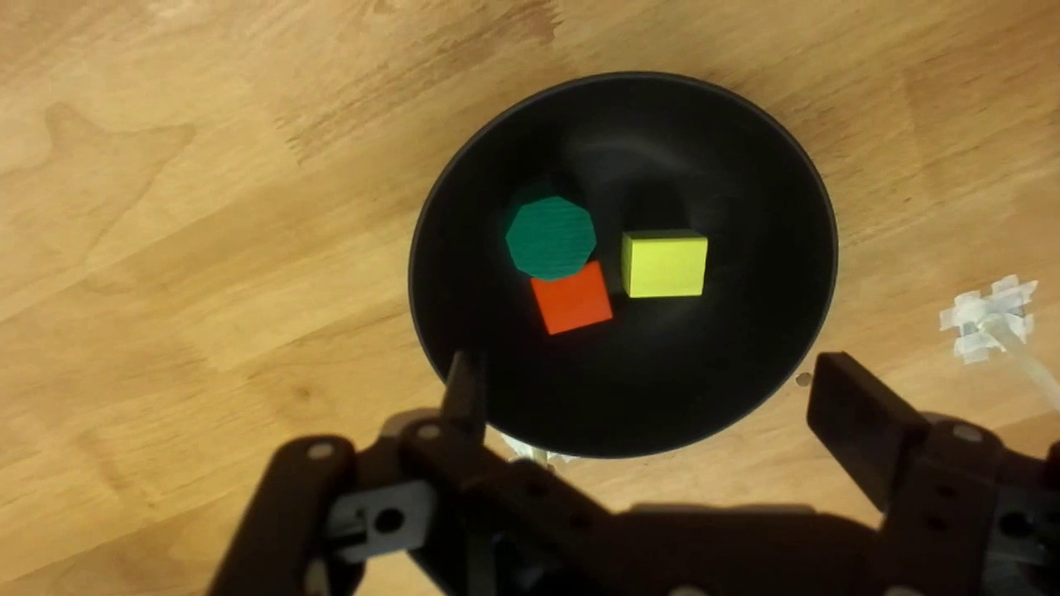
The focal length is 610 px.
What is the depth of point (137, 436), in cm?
36.2
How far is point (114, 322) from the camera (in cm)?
32.5
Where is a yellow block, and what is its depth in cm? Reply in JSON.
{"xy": [665, 266], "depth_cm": 28.0}
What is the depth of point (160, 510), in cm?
39.2
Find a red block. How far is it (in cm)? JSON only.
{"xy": [573, 300], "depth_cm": 28.7}
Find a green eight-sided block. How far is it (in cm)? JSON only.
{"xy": [551, 238], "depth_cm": 26.2}
